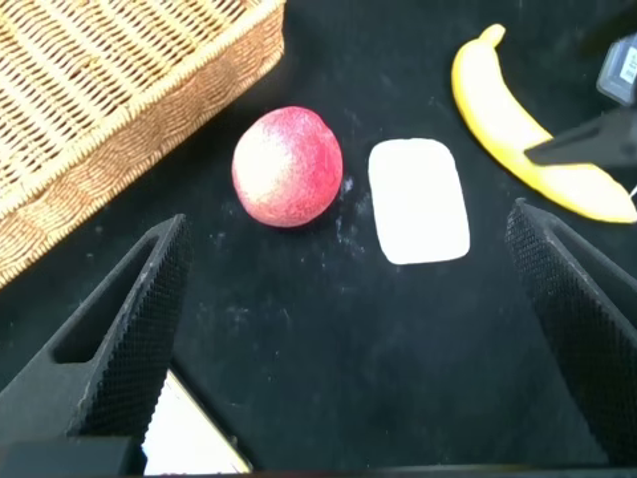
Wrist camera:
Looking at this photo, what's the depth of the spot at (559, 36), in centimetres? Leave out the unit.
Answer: 36.6
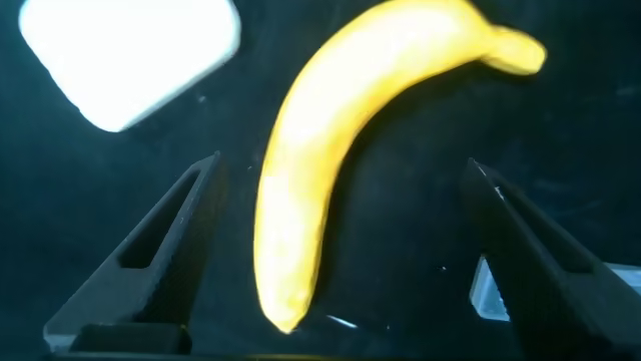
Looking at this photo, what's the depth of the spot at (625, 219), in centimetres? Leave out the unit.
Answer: 15.3
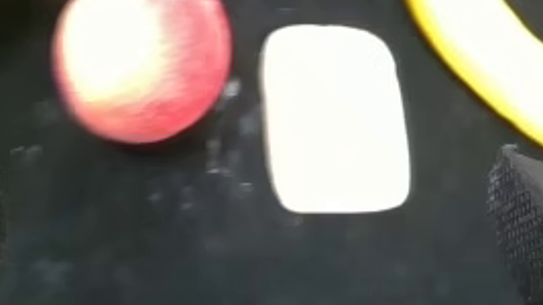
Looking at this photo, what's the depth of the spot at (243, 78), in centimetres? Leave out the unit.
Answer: 31.6
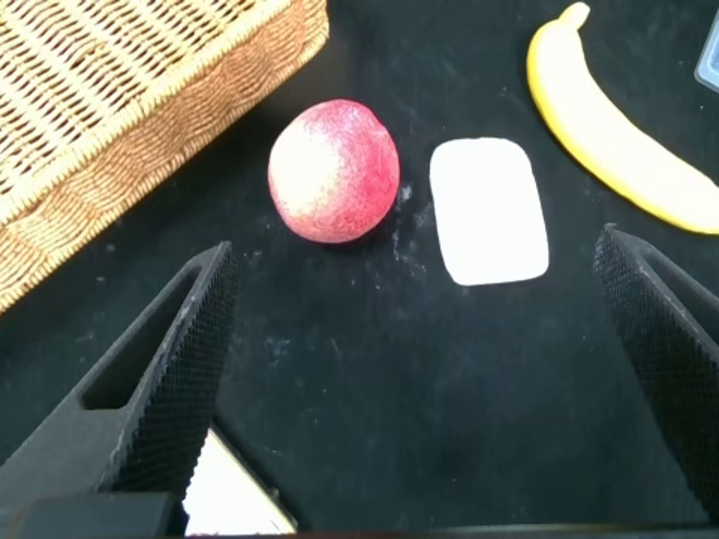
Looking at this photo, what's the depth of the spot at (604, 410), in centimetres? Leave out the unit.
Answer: 28.0
